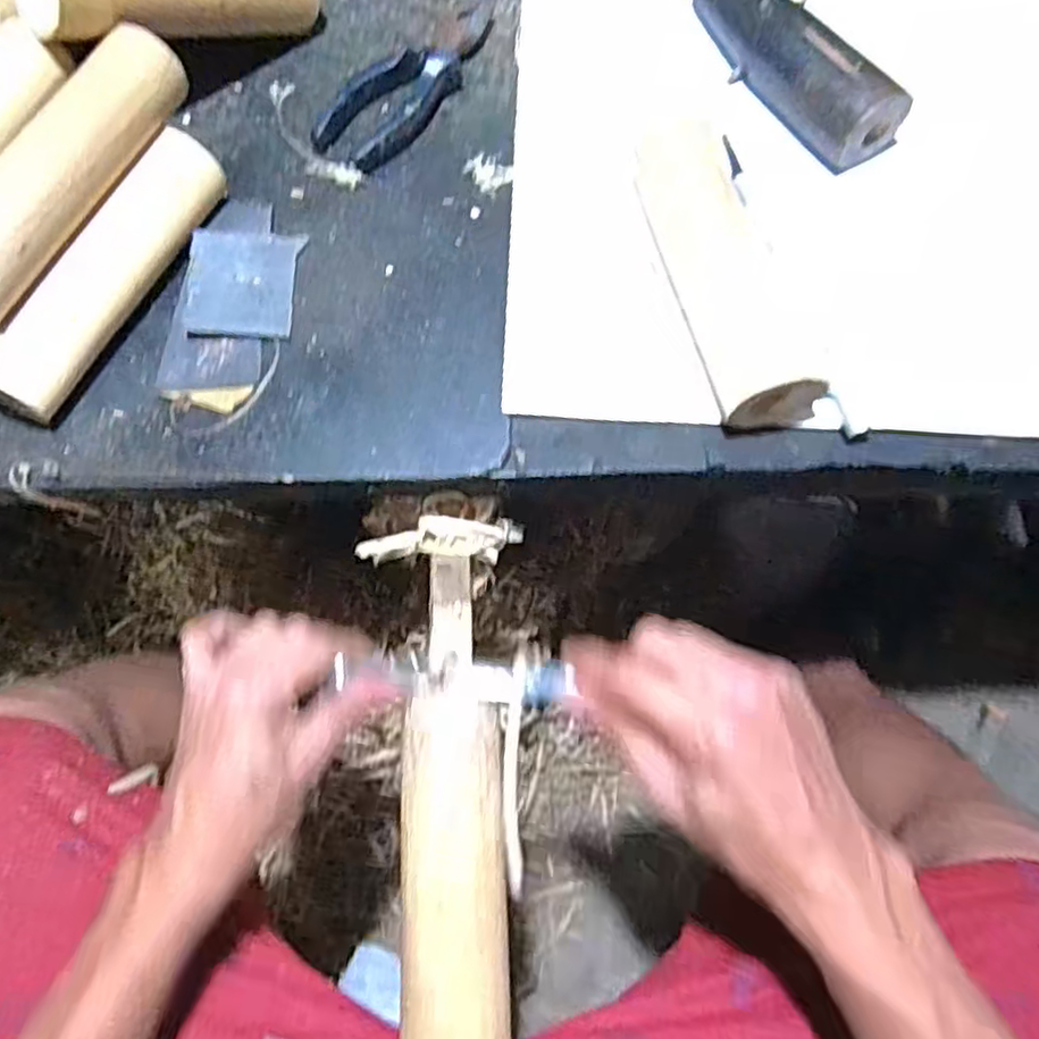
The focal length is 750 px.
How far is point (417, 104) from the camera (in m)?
0.481
